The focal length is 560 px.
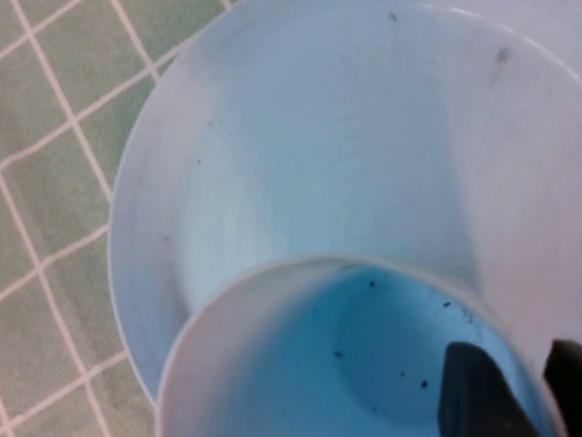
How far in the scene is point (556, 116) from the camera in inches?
7.66

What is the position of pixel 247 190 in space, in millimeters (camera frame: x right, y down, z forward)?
(-17, -11, 219)

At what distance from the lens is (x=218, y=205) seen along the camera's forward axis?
22.1 cm

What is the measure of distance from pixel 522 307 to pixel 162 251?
0.434 ft

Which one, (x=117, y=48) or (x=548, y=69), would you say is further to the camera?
(x=117, y=48)

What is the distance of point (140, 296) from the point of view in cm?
21.5

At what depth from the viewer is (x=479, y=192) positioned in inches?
7.74

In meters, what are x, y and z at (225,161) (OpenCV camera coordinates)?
(-0.026, -0.023, 0.221)

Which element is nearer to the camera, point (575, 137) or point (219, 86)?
point (575, 137)

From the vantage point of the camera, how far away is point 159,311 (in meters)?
0.215

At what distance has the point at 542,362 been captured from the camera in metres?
0.184

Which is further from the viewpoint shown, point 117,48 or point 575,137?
point 117,48

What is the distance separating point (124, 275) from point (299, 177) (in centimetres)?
7.7

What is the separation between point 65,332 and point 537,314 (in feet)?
0.590

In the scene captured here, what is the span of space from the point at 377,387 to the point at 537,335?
0.180 feet

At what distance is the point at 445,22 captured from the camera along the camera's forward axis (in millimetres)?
207

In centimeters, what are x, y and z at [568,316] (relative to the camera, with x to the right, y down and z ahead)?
(9.1, 3.2, 18.5)

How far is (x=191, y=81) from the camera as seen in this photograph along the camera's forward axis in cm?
22.0

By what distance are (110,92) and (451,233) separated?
0.154m

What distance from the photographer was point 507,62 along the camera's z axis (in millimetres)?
201

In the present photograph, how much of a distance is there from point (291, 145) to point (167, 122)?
5.0 cm
